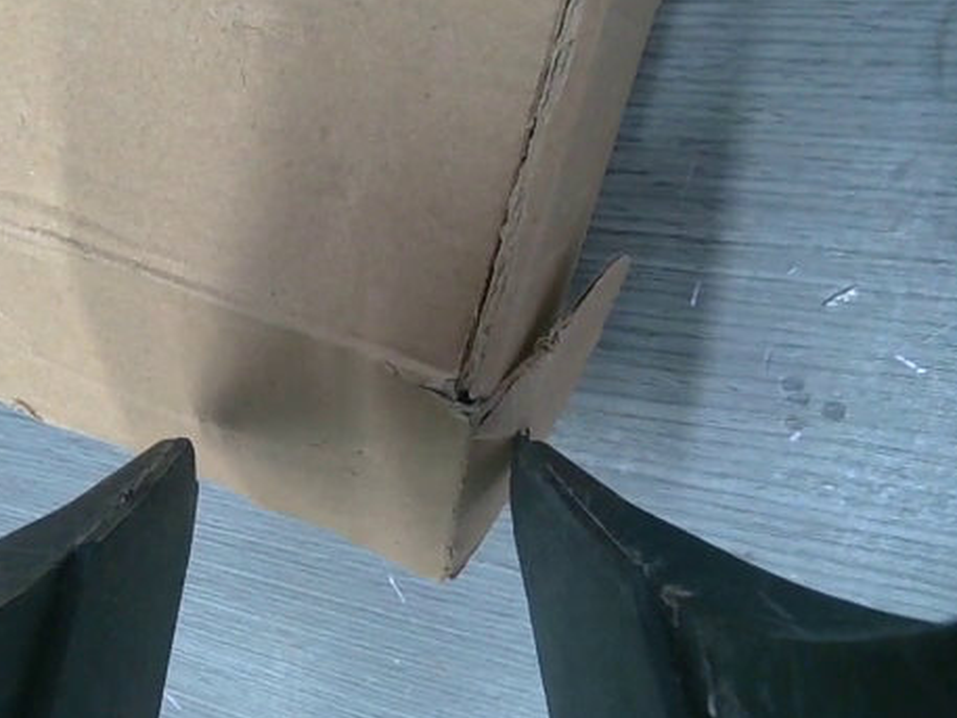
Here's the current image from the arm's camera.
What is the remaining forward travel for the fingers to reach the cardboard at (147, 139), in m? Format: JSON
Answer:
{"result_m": 0.024}
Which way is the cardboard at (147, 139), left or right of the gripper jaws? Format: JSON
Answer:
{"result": "left"}
